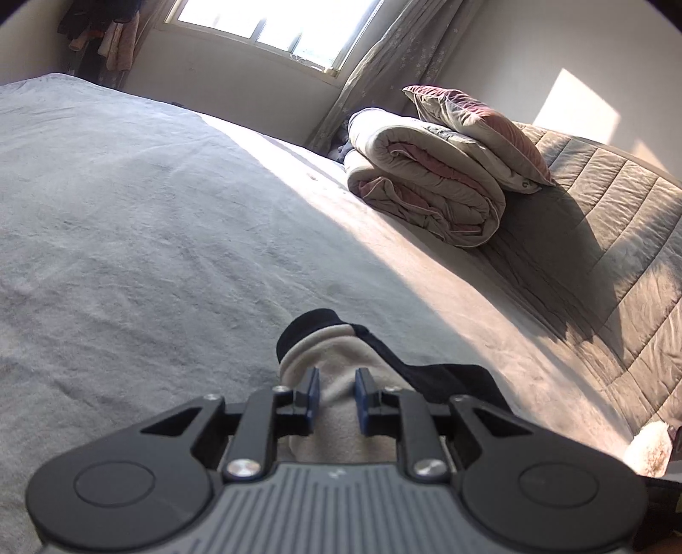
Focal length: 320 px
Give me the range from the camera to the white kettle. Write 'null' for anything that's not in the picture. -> null
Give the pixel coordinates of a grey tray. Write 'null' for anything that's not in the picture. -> null
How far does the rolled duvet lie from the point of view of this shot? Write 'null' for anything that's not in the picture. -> 86.0 centimeters
